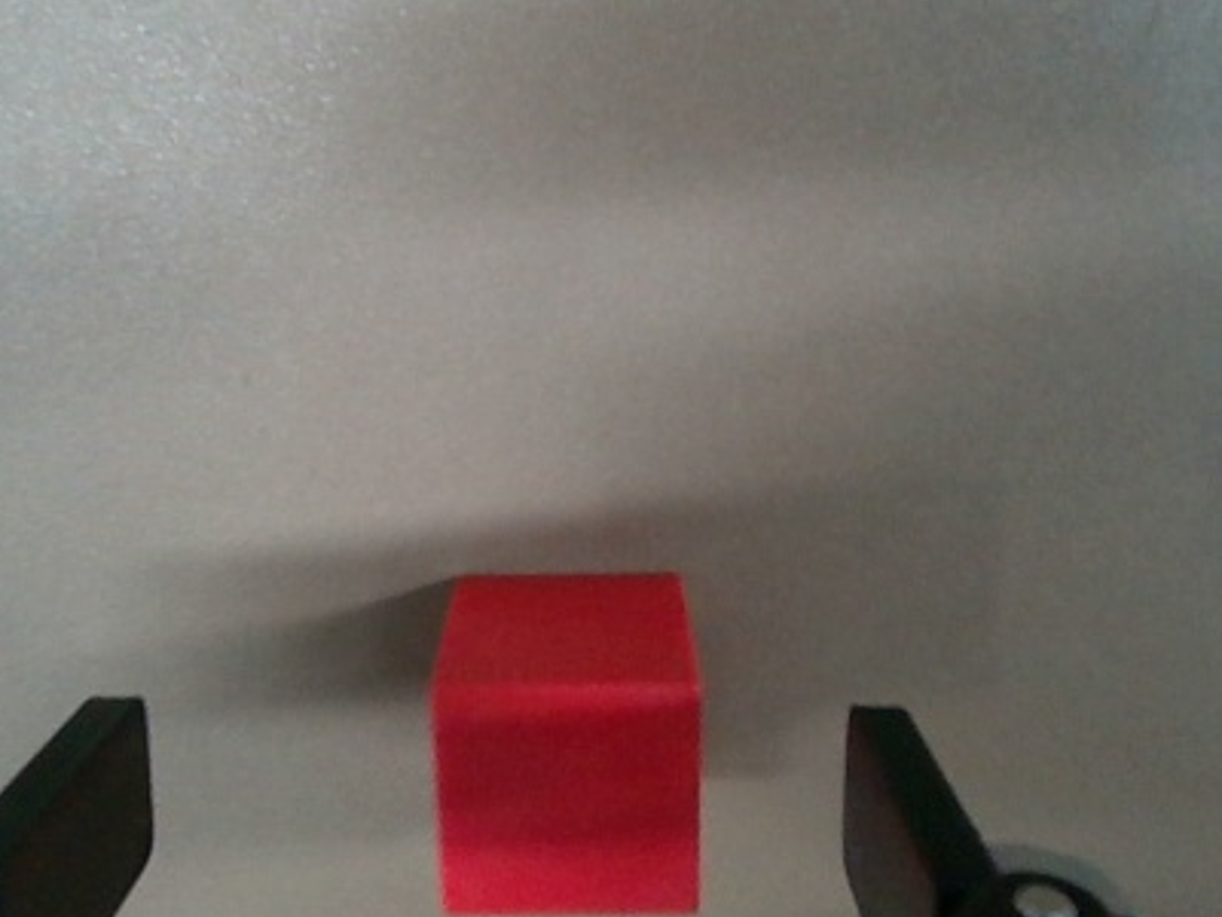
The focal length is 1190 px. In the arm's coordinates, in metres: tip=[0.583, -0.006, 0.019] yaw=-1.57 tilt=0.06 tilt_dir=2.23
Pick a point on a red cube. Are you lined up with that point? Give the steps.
Red cube: pixel (566, 741)
Where the gripper would land: (499, 779)
Gap right in the picture ~ 0.011 m
Gap up in the picture ~ 0.016 m
Picture right, in the arm's axes = (cos(yaw), sin(yaw)) = (cos(-1.57), sin(-1.57)) = (0.001, -1.000)
Picture up, in the arm's axes = (-sin(yaw), cos(yaw)) = (1.000, 0.001)
Move = gap right * picture right + gap up * picture up = 0.011 * (0.001, -1.000) + 0.016 * (1.000, 0.001) = (0.016, -0.011) m
New position = tip + move = (0.583, -0.006) + (0.016, -0.011) = (0.599, -0.017) m
Length of the move = sqrt(0.016**2 + (-0.011)**2) = 0.019 m
Lined up (within 0.02 m)? 0.019 < 0.02, so yes
